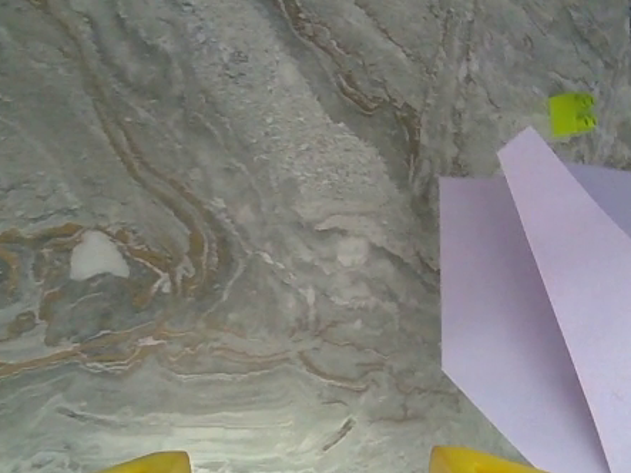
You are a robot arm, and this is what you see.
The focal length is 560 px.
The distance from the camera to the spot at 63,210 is 19.2cm.
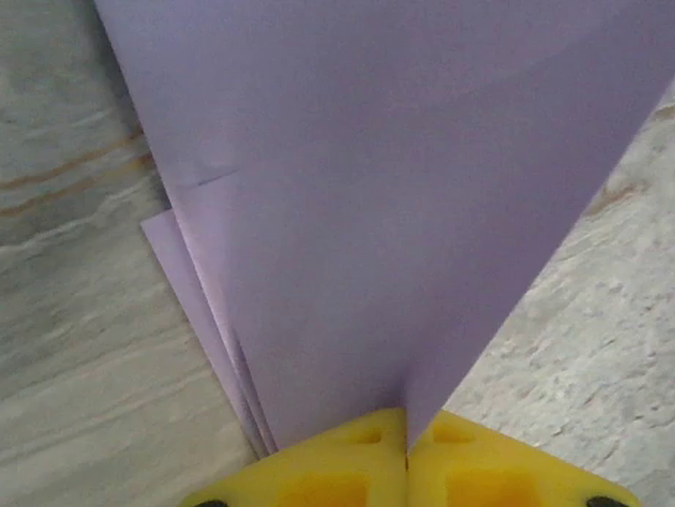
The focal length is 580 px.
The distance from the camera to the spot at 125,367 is 7.7cm.
